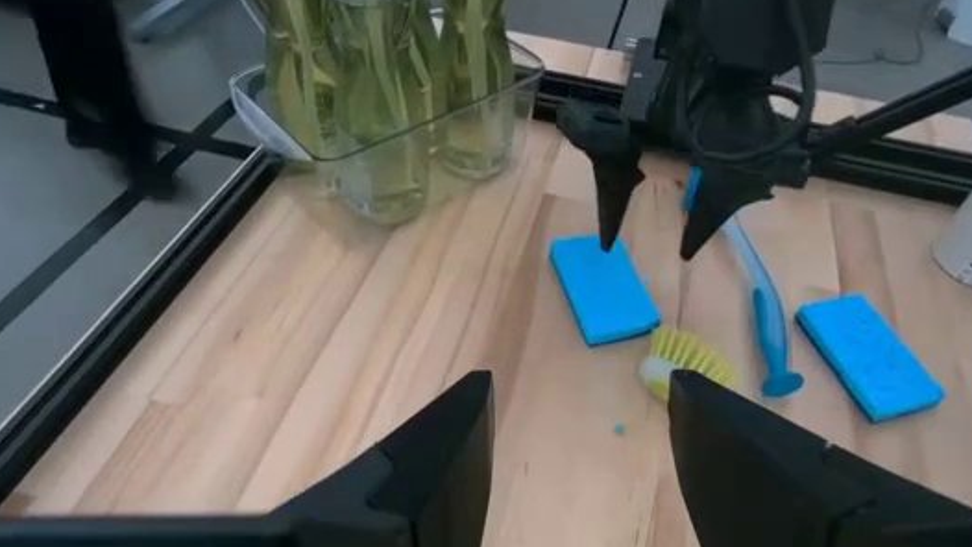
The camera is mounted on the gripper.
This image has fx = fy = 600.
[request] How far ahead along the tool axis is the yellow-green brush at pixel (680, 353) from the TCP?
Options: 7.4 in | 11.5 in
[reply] 11.5 in
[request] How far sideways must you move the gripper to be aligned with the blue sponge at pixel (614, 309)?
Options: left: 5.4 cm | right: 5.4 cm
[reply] right: 5.4 cm
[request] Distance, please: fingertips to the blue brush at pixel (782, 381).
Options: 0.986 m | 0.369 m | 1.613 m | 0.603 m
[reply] 0.369 m
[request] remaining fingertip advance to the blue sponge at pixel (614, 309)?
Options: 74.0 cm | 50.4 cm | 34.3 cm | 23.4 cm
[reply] 34.3 cm
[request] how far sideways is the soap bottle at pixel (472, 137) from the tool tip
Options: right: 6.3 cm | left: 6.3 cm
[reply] left: 6.3 cm
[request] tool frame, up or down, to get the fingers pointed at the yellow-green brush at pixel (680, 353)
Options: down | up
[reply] down
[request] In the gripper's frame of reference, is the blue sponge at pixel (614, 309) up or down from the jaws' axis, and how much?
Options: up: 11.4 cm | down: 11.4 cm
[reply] down: 11.4 cm
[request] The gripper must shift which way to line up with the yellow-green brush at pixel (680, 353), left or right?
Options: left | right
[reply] right
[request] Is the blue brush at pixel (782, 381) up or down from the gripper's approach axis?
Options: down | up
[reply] down
